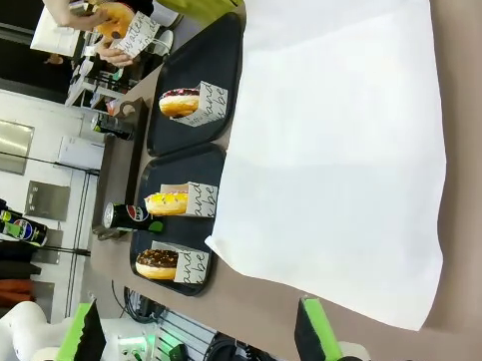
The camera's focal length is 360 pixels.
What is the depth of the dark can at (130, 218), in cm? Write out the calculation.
True size ≈ 11.9 cm
Endpoints: (104, 214), (162, 223)
Apparent size = sqrt((162 - 104)^2 + (223 - 214)^2) = 59 px
Depth = focal length * true size / apparent size = 360 * 11.9 / 59 = 72.6 cm
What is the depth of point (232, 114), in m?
0.589
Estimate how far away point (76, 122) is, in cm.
371.7
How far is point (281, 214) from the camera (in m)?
0.441
